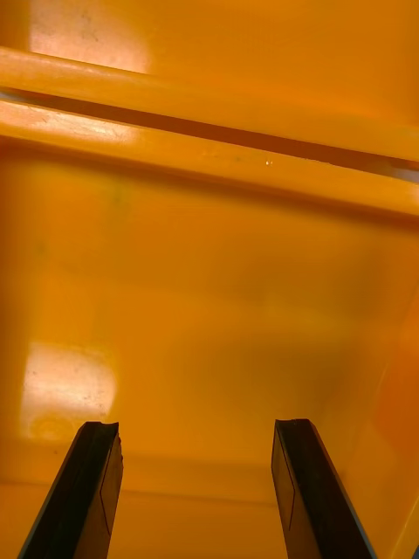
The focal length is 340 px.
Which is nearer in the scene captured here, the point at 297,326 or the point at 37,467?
the point at 297,326

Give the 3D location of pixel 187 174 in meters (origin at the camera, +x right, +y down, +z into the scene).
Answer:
(-0.008, -0.052, 0.185)

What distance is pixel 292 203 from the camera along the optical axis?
0.762 feet

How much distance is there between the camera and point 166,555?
29.2cm

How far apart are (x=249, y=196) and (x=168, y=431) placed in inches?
7.82

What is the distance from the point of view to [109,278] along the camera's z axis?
0.241 meters

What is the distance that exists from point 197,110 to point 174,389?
0.204 metres

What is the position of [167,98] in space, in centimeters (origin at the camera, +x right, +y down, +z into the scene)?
(-1.5, -7.6, 15.0)

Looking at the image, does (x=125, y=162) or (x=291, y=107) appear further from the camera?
(x=125, y=162)

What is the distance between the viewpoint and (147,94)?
149mm

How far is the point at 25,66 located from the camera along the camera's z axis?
144 millimetres

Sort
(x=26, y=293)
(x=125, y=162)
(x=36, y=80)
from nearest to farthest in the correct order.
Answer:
1. (x=36, y=80)
2. (x=125, y=162)
3. (x=26, y=293)

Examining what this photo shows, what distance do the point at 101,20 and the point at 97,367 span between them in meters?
0.228

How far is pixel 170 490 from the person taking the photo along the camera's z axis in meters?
0.304

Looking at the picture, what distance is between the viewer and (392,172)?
174 millimetres

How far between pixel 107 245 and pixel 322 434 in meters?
0.237

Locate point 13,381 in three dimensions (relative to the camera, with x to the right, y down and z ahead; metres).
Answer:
(-0.144, 0.084, 0.261)

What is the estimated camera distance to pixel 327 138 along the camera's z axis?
0.516 ft

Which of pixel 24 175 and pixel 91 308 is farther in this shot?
pixel 91 308

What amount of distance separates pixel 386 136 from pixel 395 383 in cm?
19.2

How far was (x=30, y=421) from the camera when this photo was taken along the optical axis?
272mm

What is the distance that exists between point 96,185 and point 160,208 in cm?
4.3

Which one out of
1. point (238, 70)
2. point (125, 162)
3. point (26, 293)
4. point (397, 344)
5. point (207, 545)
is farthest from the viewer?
point (207, 545)
